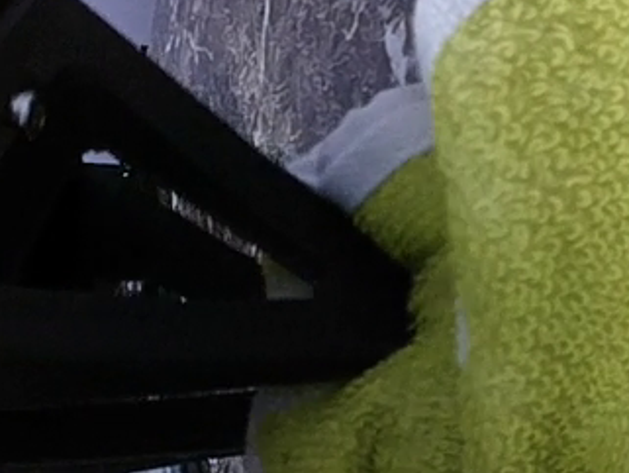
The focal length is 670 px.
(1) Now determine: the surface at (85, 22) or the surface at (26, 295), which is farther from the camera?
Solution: The surface at (85, 22)
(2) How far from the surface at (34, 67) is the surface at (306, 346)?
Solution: 0.056 m
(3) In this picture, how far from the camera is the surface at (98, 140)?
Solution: 0.101 m
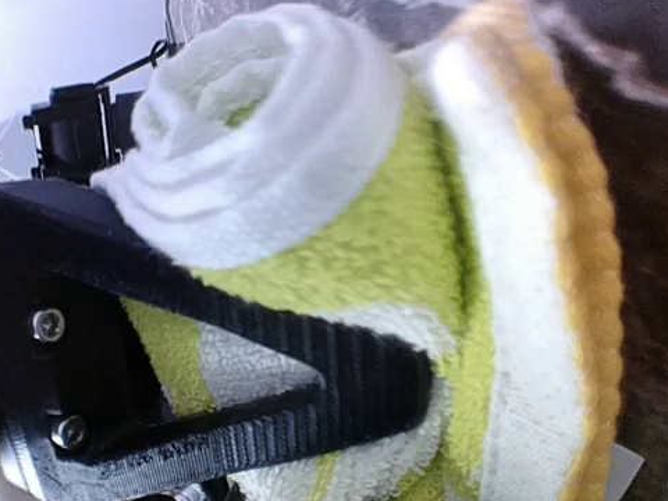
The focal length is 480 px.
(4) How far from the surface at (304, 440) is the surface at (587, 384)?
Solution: 0.040 m
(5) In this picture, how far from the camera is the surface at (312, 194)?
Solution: 0.054 m
